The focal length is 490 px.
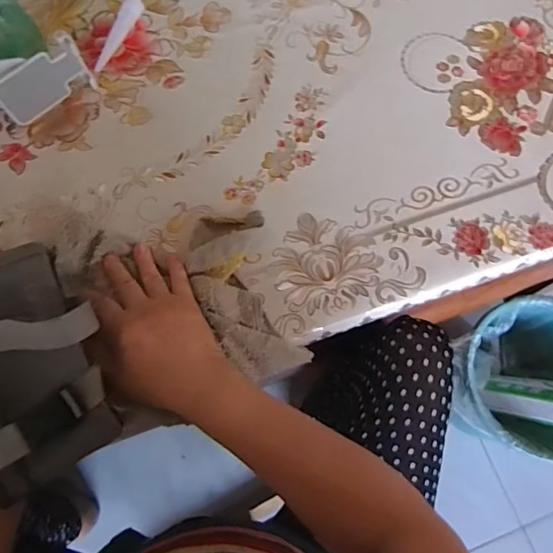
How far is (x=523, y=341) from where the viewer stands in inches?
33.38

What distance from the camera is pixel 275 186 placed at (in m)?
0.509

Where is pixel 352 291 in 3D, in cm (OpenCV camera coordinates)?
(7.5, 1.4, 47.3)

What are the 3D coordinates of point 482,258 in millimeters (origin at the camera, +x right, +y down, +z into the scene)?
(204, -18, 478)

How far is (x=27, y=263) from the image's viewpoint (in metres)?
0.407

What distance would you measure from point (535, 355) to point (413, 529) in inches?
24.59

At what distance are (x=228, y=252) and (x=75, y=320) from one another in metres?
0.150

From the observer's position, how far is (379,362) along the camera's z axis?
53.3 cm

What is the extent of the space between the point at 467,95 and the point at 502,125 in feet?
0.170

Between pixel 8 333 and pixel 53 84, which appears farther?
pixel 53 84

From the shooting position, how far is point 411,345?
20.53 inches

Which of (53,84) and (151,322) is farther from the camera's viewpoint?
(53,84)

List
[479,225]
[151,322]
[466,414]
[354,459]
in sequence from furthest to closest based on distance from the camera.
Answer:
[466,414]
[479,225]
[151,322]
[354,459]

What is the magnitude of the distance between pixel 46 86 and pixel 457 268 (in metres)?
0.470

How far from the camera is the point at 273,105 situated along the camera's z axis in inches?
21.11

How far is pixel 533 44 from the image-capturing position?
552mm

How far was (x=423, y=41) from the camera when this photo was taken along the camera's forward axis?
0.558 m

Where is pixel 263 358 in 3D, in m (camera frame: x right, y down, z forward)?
(-0.011, 0.075, 0.447)

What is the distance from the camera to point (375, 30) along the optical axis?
56.3 centimetres

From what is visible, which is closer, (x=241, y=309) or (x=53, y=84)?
(x=241, y=309)

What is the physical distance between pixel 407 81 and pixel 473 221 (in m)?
0.182

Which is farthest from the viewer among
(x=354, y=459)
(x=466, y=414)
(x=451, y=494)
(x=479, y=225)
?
(x=451, y=494)

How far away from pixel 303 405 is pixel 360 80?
1.856 feet
